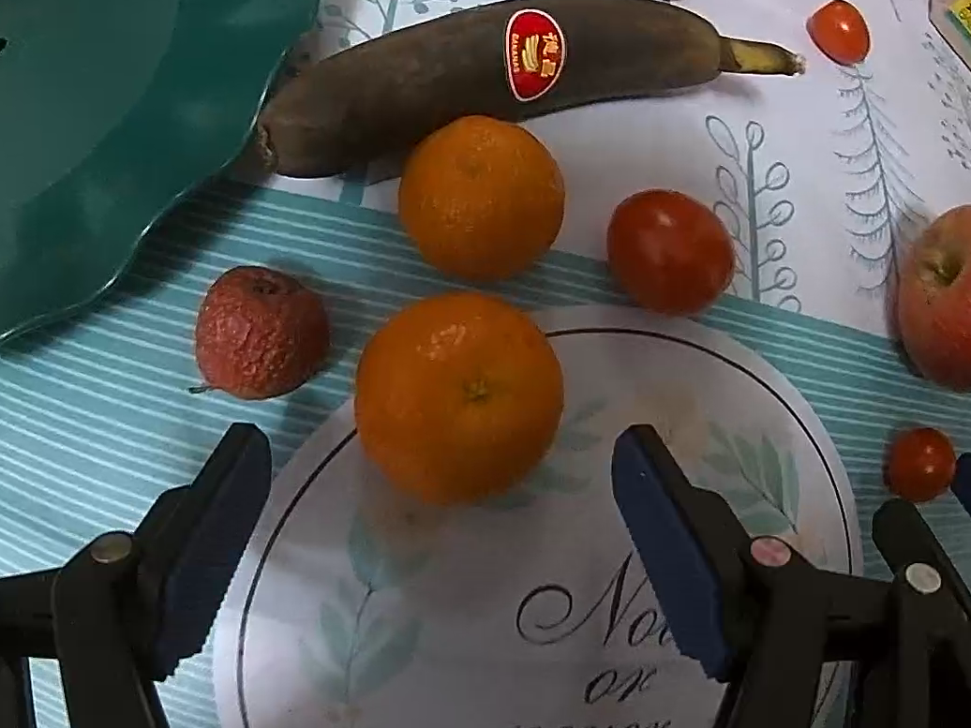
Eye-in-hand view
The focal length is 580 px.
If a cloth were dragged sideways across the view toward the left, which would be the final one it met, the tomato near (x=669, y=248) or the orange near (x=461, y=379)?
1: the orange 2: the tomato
1: the orange
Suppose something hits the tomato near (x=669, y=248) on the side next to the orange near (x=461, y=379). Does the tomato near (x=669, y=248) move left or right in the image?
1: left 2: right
2: right
